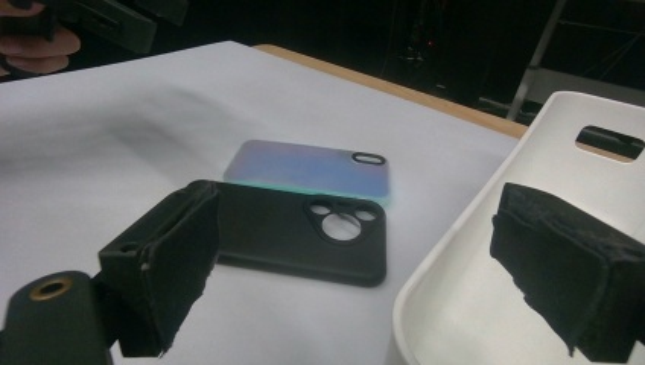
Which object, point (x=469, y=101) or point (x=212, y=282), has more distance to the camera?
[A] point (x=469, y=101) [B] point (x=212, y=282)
A
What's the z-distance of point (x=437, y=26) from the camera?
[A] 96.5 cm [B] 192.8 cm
B
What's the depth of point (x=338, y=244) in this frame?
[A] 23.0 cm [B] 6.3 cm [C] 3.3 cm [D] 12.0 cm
A
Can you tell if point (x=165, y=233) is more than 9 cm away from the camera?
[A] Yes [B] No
B
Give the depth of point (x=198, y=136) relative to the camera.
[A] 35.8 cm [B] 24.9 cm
A
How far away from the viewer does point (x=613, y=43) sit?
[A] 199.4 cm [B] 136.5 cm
B
